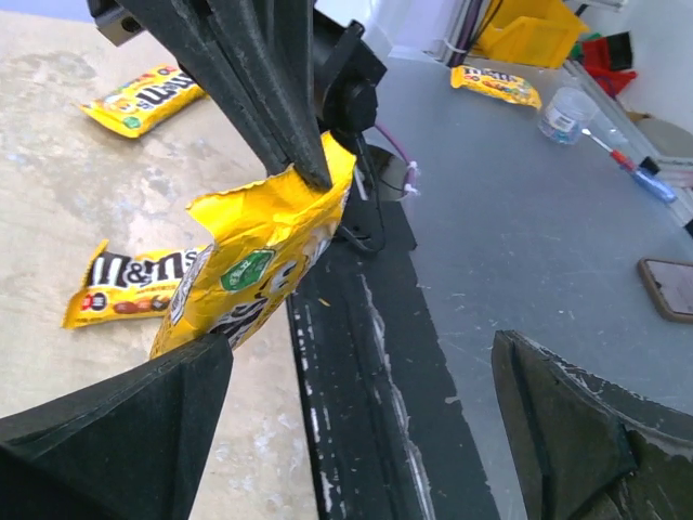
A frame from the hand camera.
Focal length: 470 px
Between the surface at (222, 165) and the surface at (444, 438), the more distant from the lens is the surface at (222, 165).
Between the surface at (92, 412) and the surface at (185, 151), the more distant from the lens is the surface at (185, 151).
Between the surface at (120, 284) and the surface at (690, 239), the more distant from the lens is the surface at (690, 239).
The z-distance from the camera to the surface at (345, 359) is 35 centimetres.
The 3D distance between the surface at (222, 165) and the surface at (92, 412) comes to 40 centimetres.
The vector from the surface at (690, 239) to the surface at (120, 284) has a length of 62 centimetres.
